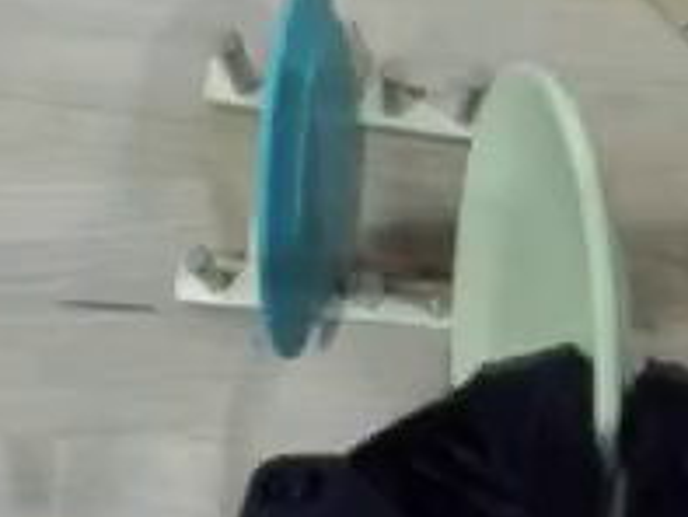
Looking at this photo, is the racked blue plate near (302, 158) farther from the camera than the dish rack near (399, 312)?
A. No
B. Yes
A

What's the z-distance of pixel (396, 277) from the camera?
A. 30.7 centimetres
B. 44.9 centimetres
B

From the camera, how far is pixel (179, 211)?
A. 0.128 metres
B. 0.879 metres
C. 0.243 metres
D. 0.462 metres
D

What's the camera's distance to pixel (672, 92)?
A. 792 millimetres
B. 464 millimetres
B

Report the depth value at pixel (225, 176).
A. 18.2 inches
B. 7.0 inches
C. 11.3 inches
A

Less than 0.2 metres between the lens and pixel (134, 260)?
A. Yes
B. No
B

